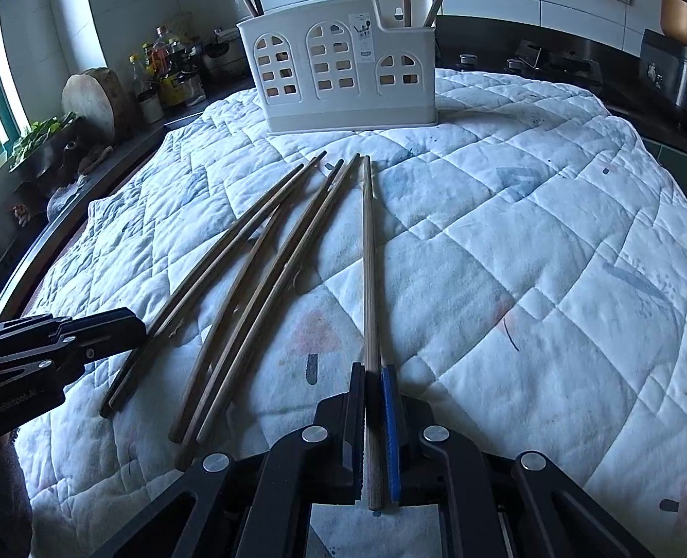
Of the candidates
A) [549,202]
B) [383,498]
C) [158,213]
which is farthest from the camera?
[158,213]

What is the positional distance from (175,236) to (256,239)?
0.087 metres

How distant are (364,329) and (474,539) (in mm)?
108

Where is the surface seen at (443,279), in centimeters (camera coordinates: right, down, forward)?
(5.1, 0.0, 15.6)

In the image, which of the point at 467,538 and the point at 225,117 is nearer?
the point at 467,538

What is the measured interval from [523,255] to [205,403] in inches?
7.12

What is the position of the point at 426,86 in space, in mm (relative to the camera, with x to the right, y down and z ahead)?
(75, -185, 255)

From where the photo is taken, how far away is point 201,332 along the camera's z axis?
6.37 inches

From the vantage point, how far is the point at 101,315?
0.145 meters

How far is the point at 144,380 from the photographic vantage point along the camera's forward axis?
146mm

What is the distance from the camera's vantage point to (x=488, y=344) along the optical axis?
12.9 centimetres

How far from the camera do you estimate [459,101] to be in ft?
1.096

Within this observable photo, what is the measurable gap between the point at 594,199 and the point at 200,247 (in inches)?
11.64

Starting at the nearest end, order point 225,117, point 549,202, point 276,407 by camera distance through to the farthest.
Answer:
1. point 276,407
2. point 549,202
3. point 225,117

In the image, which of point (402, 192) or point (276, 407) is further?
point (402, 192)

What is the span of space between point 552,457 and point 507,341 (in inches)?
2.26

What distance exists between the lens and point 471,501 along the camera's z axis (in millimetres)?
50

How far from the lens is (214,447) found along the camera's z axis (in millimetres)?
117

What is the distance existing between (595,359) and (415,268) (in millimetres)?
104

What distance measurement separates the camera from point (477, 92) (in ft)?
1.154

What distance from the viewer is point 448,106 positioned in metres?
0.320

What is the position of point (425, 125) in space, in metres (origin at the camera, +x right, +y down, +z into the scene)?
(0.079, -0.155, 0.284)

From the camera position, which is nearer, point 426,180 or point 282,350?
point 282,350
